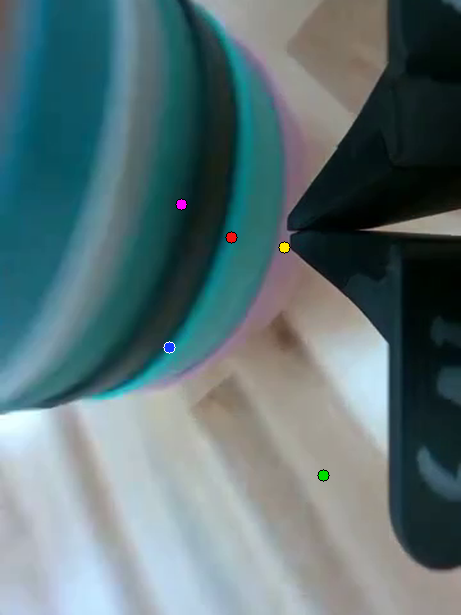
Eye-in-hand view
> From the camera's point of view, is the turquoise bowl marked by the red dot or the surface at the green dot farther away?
the surface at the green dot
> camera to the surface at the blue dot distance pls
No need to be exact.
0.14 meters
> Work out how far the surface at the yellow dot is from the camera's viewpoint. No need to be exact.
0.16 meters
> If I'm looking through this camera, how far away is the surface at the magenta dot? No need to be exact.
0.12 meters
